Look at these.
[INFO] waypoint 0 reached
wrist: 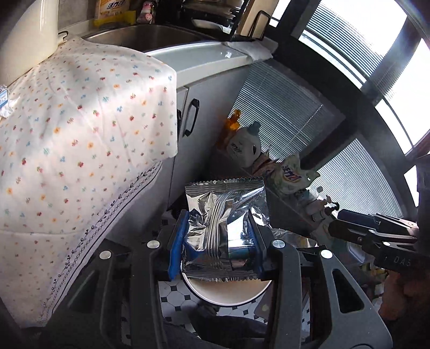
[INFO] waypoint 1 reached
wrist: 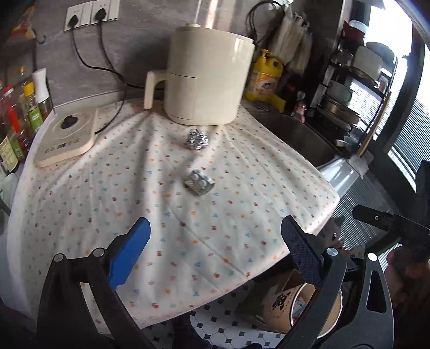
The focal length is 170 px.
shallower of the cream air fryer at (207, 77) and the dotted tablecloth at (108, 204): The dotted tablecloth.
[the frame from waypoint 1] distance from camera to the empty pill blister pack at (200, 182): 27 centimetres.
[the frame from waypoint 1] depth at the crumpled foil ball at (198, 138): 33 centimetres.
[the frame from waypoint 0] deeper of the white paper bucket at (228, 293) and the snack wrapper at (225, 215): The white paper bucket.
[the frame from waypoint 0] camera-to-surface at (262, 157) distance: 79 centimetres.
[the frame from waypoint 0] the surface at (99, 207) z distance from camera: 23 centimetres.
